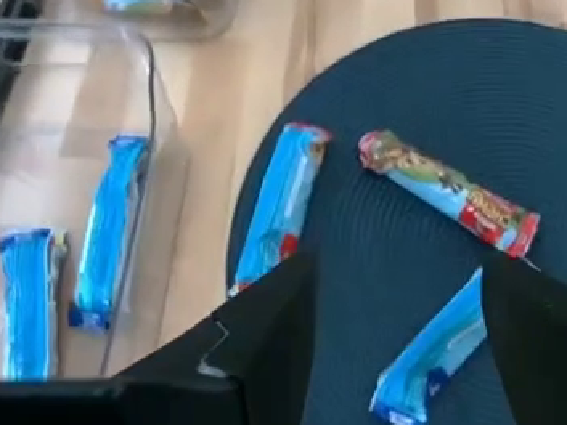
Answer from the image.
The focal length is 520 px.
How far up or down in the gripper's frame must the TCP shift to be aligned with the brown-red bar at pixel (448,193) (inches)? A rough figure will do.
The up/down offset of the brown-red bar at pixel (448,193) from the tool axis, in the tool frame, is 3 inches down.
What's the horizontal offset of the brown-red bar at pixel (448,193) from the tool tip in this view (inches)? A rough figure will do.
It comes to 2 inches right.
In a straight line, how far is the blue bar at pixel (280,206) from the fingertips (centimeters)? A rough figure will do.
Around 23 centimeters to the blue bar at pixel (280,206).
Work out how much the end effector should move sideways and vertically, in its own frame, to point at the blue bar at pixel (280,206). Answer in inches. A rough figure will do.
In the gripper frame, pointing the fingers straight at the blue bar at pixel (280,206) calls for a shift of 2 inches left and 3 inches down.
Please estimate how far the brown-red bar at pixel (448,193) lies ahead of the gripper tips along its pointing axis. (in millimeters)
Still 221 millimeters.
